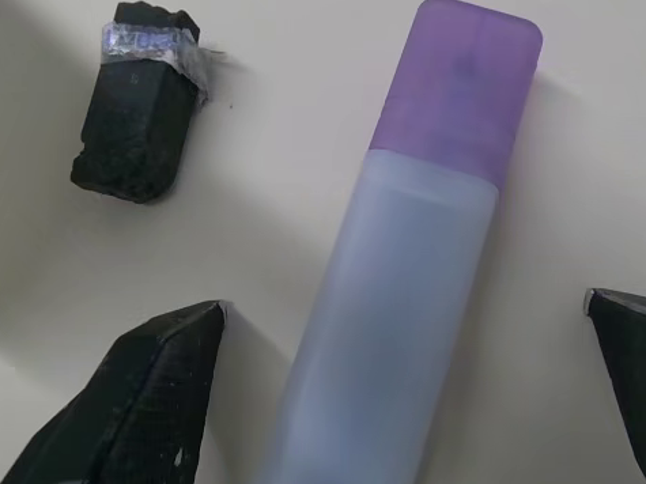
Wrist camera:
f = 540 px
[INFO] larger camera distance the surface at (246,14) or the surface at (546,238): The surface at (246,14).
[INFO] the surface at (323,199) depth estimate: 0.11 m.
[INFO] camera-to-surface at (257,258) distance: 0.11 m.
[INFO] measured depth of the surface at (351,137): 0.12 m.
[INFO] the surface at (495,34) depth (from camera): 0.10 m.
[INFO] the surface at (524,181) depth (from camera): 0.11 m.
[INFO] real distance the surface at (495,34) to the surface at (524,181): 0.03 m.
